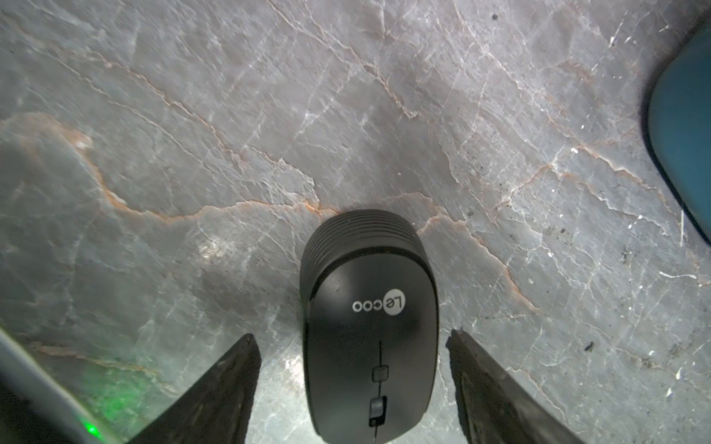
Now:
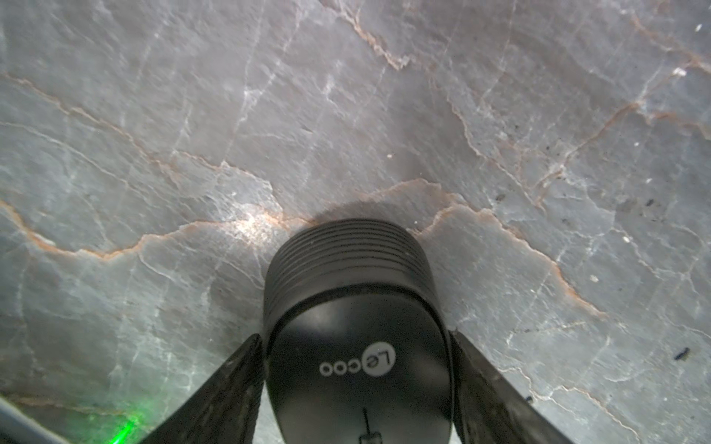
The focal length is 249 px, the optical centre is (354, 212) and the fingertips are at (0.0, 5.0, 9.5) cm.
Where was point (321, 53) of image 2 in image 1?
[361, 98]
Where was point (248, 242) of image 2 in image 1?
[289, 222]
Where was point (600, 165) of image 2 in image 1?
[532, 201]
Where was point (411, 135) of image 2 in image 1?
[414, 162]
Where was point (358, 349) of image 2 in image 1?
[381, 293]
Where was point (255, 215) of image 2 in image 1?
[297, 202]
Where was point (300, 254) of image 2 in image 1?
[340, 226]
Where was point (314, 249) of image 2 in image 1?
[351, 224]
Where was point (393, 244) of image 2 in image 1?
[405, 227]
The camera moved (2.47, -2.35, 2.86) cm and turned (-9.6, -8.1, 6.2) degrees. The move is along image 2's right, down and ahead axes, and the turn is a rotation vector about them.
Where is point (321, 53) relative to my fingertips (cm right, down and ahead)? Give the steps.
Same point in image 1: (361, 98)
Lens distortion: small
Corrected for the turn = (361, 98) rotated by (9.6, 8.1, -6.2) degrees = (383, 39)
Shift in x = 383 - 321 = 62 px
Pixels from centre = 383 - 354 = 29 px
Depth = (focal length * move right - pixels from centre * move ahead) / shift = (249 * 2.47 - 29 * 2.86) / 62 = (615.03 - 82.94) / 62 = 532.09 / 62 = 8.6 cm
Right of the camera: about -1.1 cm
Down from the camera: about -5.1 cm
From the fingertips = (right, down, depth) - fingertips = (-1.1, -5.1, 8.6) - (0.0, 5.0, 9.5) = (-1.1, -10.1, -0.9) cm
Between the fingers? no
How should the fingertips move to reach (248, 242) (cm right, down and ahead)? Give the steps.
Same point in image 1: (289, 222)
Lens distortion: small
Corrected for the turn = (289, 222) rotated by (9.6, 8.1, -6.2) degrees = (324, 185)
Shift in x = 324 - 248 = 76 px
Pixels from centre = 324 - 354 = -30 px
Depth = (focal length * move right - pixels from centre * move ahead) / shift = (249 * 2.47 - (-30) * 2.86) / 76 = (615.03 - (-85.8)) / 76 = 700.83 / 76 = 9.2 cm
Right of the camera = (x - centre x) * depth / focal length = (248 - 354) * 9.2 / 249 = -3.9 cm
Down from the camera = (y - centre y) * depth / focal length = (242 - 212) * 9.2 / 249 = 1.1 cm
From the fingertips = (right, down, depth) - fingertips = (-3.9, 1.1, 9.2) - (0.0, 5.0, 9.5) = (-3.9, -3.9, -0.3) cm
Between the fingers? no
